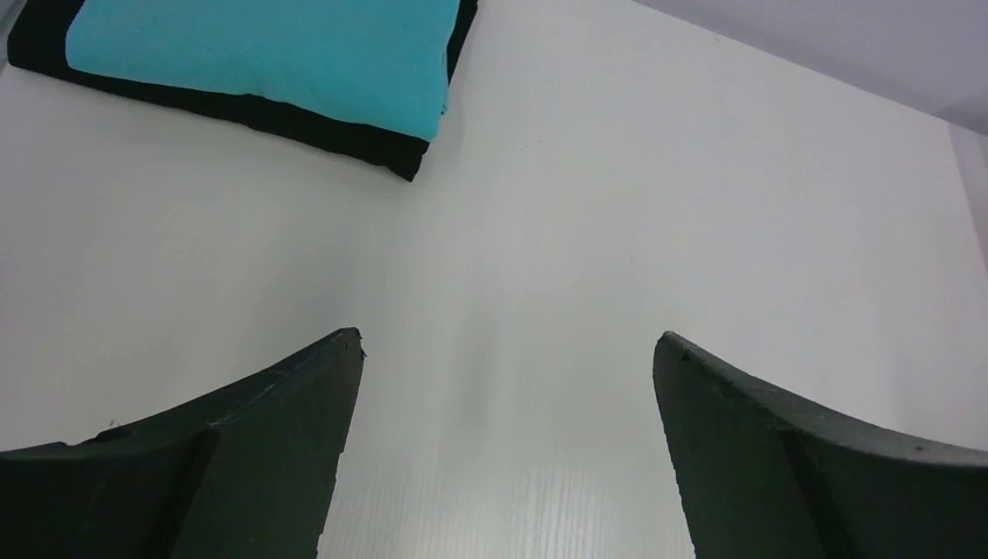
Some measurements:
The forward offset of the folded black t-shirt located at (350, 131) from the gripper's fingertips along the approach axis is 0.221 meters.
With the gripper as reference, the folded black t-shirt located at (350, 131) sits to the left.
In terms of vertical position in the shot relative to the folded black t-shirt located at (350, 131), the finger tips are further down.
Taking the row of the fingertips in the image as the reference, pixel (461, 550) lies below it.
